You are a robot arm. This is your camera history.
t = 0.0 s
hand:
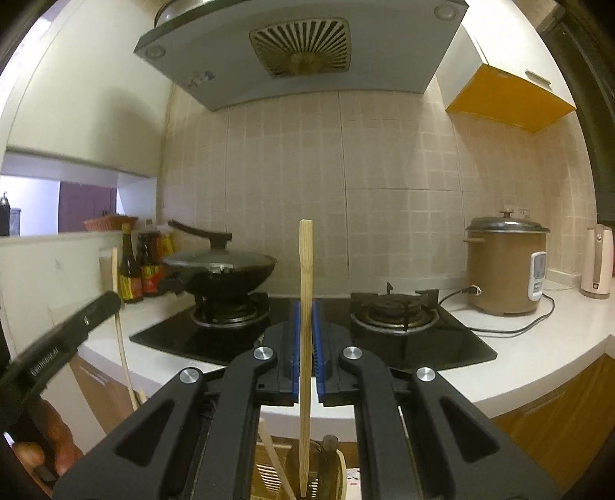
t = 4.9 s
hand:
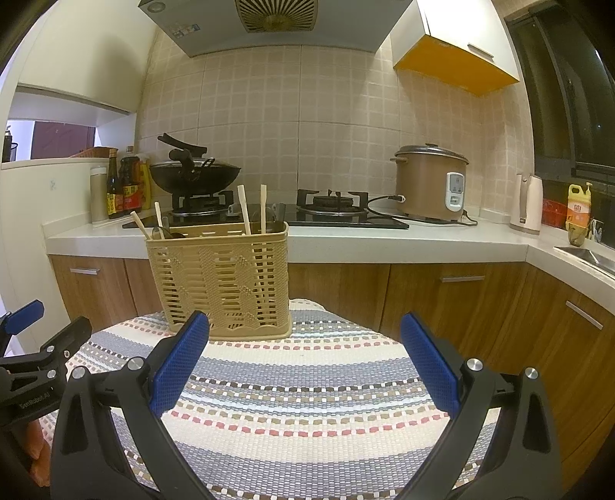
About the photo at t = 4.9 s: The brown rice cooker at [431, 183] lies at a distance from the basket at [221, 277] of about 67 centimeters.
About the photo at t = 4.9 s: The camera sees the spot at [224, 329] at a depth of 29 centimeters.
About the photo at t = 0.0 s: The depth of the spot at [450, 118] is 70 centimeters.
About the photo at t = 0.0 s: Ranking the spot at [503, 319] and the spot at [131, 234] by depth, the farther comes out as the spot at [131, 234].
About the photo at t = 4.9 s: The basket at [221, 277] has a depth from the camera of 27 centimeters.
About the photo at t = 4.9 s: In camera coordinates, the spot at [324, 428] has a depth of 17 centimeters.
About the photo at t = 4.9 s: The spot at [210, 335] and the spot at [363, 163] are 90 centimeters apart.
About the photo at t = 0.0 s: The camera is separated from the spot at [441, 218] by 75 centimeters.
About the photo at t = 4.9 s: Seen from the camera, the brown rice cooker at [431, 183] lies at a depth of 65 centimeters.
